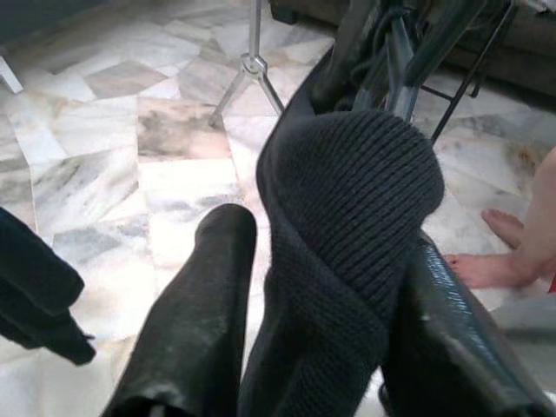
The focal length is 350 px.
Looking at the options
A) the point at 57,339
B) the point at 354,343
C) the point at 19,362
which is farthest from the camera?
the point at 19,362

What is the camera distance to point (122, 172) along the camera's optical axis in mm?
1107

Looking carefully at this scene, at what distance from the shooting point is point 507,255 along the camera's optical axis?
0.880 metres

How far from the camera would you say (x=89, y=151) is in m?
1.161

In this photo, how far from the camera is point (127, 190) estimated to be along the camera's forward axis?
1.061 m

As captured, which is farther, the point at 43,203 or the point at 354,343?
the point at 43,203

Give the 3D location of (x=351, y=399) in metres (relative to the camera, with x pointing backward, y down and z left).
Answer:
(-0.057, 0.031, -0.012)

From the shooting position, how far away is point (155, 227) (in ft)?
3.231

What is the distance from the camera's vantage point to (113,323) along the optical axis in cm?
82.4

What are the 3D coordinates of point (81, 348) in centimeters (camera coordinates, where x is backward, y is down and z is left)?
(-62.4, 24.9, 35.8)

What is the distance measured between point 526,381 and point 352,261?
0.128 feet

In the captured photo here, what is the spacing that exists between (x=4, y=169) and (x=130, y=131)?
406mm

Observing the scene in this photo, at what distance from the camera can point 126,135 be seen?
3.953ft

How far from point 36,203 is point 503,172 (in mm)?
1462

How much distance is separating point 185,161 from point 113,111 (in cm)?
40.1

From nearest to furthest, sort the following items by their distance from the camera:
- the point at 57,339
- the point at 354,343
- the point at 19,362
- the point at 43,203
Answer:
1. the point at 354,343
2. the point at 57,339
3. the point at 19,362
4. the point at 43,203

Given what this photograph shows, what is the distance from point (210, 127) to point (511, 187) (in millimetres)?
1012

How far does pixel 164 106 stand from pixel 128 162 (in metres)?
0.296

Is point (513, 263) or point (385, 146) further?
point (513, 263)

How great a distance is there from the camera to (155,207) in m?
1.026

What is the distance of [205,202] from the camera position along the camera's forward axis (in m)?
1.037

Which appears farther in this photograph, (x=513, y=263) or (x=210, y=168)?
(x=210, y=168)

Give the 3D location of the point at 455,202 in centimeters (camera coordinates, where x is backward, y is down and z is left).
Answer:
(-104.3, -2.6, -53.7)
